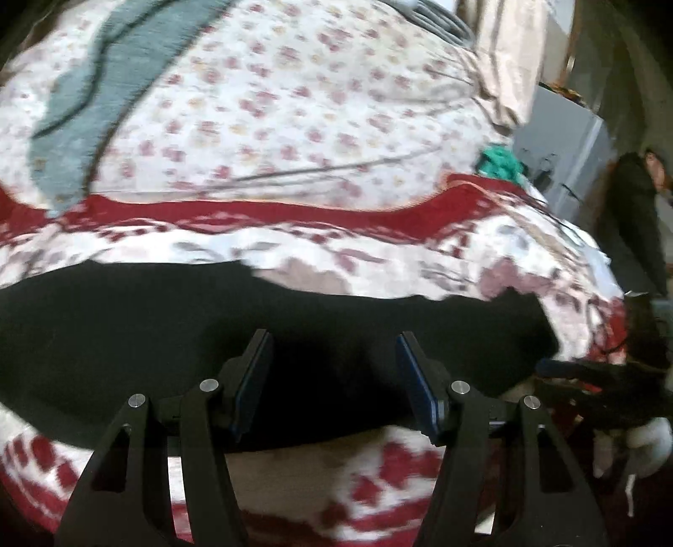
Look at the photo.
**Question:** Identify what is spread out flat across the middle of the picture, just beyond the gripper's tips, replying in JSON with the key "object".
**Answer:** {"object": "black cloth or garment"}

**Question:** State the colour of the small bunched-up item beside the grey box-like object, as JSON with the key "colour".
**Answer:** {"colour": "green"}

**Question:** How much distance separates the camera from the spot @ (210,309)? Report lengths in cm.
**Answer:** 16.6

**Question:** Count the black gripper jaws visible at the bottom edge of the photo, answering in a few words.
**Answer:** Two gripper jaws.

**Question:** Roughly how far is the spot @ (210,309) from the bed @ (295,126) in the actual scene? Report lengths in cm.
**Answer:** 37.4

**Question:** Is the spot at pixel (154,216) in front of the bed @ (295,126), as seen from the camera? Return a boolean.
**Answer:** true

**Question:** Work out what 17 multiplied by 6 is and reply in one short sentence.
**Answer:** 17 multiplied by 6 is 102.

